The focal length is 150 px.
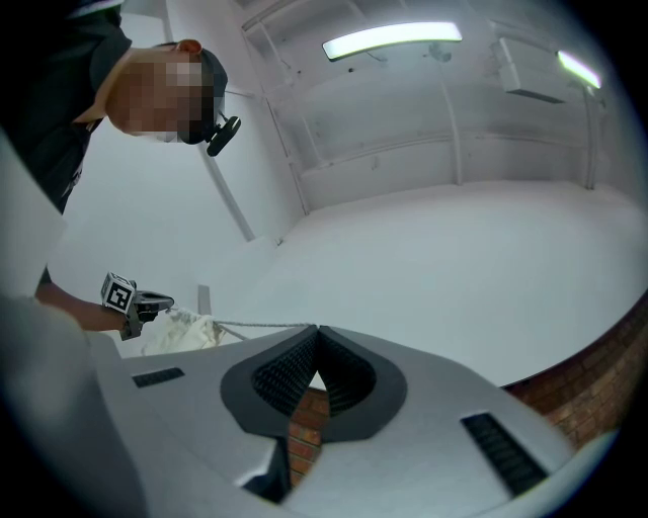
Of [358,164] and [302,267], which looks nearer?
[302,267]

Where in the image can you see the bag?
[177,332]

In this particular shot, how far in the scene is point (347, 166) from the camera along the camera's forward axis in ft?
5.08

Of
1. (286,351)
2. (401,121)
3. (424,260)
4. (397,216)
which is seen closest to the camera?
(286,351)

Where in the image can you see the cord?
[265,325]

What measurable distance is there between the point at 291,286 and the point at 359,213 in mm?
933

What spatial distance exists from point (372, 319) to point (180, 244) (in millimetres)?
1014

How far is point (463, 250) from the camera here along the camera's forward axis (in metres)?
0.59

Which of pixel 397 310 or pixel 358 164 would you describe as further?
pixel 358 164

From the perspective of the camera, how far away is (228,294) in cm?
74.5

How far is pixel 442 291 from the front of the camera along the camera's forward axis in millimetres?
482

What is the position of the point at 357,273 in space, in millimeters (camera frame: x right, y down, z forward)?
(183, 95, 736)

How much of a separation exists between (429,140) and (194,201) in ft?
6.94

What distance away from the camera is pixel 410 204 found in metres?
1.19

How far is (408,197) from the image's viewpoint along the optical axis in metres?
1.32

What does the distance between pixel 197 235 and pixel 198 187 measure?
31.5 cm

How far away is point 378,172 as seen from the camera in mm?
1493

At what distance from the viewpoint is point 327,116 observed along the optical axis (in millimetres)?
1445

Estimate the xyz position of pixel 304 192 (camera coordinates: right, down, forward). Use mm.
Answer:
(-209, -783, 1841)
